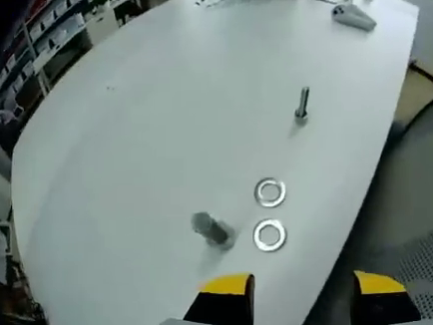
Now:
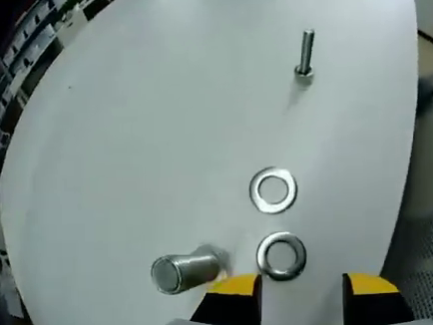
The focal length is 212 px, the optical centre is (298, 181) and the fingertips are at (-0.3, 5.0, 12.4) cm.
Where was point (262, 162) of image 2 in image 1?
[264, 171]
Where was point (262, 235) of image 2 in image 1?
[259, 220]
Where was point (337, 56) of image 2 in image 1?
[329, 102]
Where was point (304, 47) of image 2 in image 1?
[302, 98]
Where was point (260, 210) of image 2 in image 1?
[260, 204]
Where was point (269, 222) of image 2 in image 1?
[265, 212]
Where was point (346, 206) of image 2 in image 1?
[320, 209]
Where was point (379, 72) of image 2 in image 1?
[360, 117]
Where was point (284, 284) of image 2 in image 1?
[270, 255]
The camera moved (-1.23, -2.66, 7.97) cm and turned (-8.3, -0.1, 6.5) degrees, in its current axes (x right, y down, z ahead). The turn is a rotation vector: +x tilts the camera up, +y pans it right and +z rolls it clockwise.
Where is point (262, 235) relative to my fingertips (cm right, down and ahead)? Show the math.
Match in image 1: (259, 220)
Lens distortion: small
Corrected for the turn = (259, 220) rotated by (8.3, 0.1, -6.5) degrees = (263, 193)
Parallax in y = 193 - 235 = -42 px
Pixels from centre = 193 - 181 = 12 px
Depth = (focal length * move down - pixels from centre * move ahead) / parallax = (212 * (-2.66) - 12 * 7.97) / (-42) = (-563.92 - 95.64) / (-42) = -659.56 / (-42) = 15.7 cm
Right of the camera = (x - centre x) * depth / focal length = (262 - 298) * 15.7 / 212 = -2.7 cm
Down from the camera = (y - centre y) * depth / focal length = (235 - 181) * 15.7 / 212 = 4.0 cm
From the fingertips = (right, down, depth) - fingertips = (-2.7, 4.0, 15.7) - (-0.3, 5.0, 12.4) = (-2.4, -1.0, 3.3) cm
Between the fingers? no
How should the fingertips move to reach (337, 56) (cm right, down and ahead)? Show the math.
Match in image 1: (329, 102)
Lens distortion: too large to triangulate
Depth by eye ~ 22.2 cm
Right of the camera ~ 4.8 cm
Down from the camera ~ -15.2 cm
From the fingertips = (right, down, depth) - fingertips = (4.8, -15.2, 22.2) - (-0.3, 5.0, 12.4) = (5.1, -20.2, 9.8) cm
Between the fingers? no
